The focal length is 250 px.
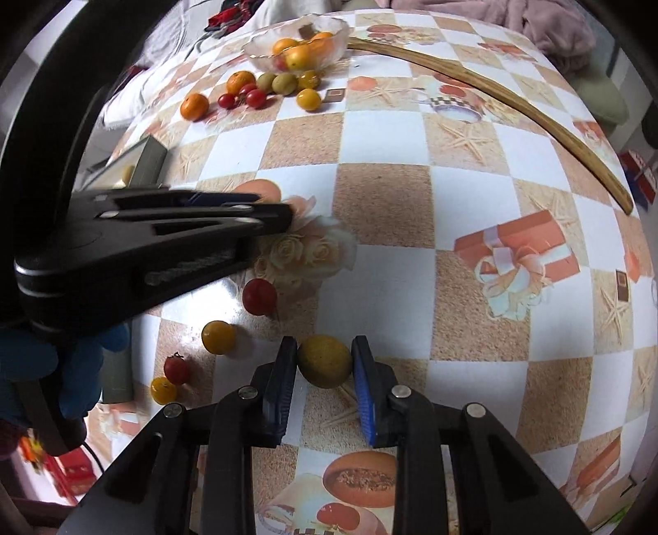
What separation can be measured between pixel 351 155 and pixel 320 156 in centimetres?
2.4

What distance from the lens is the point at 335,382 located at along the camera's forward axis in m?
0.11

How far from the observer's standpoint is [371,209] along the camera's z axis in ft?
0.51

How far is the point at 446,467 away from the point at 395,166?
0.20 metres

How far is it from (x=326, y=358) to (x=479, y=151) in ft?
0.59

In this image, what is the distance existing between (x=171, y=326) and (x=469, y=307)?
209 millimetres

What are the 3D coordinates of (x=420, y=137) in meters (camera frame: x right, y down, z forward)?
(0.075, -0.110, 0.161)

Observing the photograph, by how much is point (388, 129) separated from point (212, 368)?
0.723ft

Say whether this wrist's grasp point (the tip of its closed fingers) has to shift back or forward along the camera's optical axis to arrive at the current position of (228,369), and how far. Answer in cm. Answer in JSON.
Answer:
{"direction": "forward", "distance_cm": 2.2}

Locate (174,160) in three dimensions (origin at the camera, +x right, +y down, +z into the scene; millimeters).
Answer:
(-169, -138, 229)

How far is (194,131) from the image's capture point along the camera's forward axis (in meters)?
0.24

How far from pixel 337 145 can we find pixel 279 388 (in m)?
0.17

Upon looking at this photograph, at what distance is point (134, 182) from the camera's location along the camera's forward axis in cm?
19.3

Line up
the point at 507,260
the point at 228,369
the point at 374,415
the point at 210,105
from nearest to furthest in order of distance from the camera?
1. the point at 374,415
2. the point at 507,260
3. the point at 228,369
4. the point at 210,105

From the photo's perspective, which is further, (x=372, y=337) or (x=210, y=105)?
(x=210, y=105)

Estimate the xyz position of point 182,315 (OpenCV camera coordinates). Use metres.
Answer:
(-0.107, 0.026, 0.171)

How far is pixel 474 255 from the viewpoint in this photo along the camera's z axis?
13.2 cm

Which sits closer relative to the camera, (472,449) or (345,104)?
(472,449)

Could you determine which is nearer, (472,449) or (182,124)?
(472,449)

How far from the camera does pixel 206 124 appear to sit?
9.18 inches

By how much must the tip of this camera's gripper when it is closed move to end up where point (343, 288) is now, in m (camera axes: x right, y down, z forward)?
(0.011, -0.032, 0.018)

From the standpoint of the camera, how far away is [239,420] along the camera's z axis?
0.202ft

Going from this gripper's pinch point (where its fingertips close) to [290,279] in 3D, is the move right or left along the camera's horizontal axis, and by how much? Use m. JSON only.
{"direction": "left", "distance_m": 0.021}

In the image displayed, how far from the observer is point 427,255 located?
0.14 m

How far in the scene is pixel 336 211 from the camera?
161mm

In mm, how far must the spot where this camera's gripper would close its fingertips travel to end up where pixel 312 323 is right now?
22

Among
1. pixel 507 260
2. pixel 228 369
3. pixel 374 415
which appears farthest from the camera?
pixel 228 369
